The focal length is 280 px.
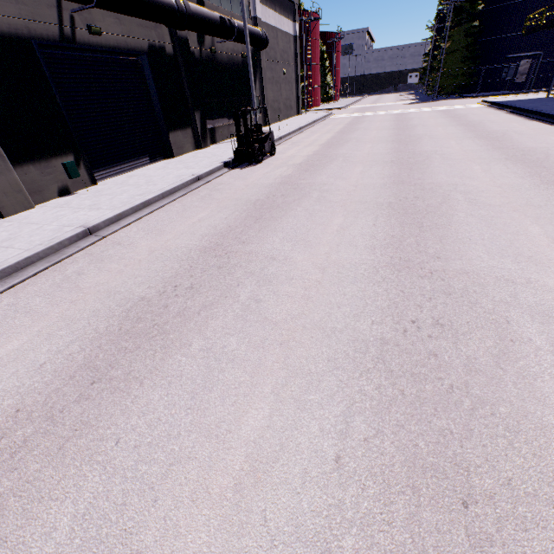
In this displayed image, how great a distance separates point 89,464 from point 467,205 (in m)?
8.21

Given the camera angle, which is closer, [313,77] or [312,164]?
[312,164]

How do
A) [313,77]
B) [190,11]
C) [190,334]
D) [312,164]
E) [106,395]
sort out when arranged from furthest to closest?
[313,77], [190,11], [312,164], [190,334], [106,395]

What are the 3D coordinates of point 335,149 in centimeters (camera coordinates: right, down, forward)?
(301, -658, 1428)

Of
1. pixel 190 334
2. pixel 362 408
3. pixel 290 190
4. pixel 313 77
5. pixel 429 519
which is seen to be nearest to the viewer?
pixel 429 519

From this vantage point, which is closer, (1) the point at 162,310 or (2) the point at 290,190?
(1) the point at 162,310

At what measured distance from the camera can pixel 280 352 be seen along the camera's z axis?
3369mm

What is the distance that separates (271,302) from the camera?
4.20 m

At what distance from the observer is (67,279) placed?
17.7 ft

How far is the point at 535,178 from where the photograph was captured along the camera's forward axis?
7.76 m

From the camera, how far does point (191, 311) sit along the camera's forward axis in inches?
165

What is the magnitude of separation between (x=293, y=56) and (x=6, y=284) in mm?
35526

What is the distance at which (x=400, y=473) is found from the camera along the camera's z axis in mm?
2221

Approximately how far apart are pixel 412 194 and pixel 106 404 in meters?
8.11

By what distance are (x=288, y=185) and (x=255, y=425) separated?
26.8 feet

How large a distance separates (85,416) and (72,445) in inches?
11.3

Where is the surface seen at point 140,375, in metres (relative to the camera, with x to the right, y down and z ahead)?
(-1.61, 1.16, 3.28)

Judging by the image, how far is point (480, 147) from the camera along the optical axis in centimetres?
1159

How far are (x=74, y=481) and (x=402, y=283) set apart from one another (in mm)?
4477

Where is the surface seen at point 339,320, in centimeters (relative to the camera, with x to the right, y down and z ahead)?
(85, 59, 374)

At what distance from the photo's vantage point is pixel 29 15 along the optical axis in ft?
27.9

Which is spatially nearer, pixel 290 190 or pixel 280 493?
pixel 280 493

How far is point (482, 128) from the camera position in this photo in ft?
50.8
